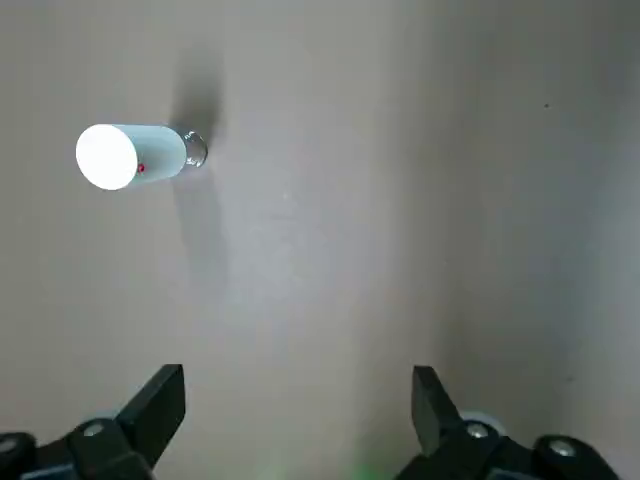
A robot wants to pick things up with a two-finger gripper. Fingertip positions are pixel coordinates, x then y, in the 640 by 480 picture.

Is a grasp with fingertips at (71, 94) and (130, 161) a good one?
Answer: No

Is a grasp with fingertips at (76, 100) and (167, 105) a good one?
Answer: No

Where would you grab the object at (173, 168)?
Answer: [[116, 114], [132, 195]]

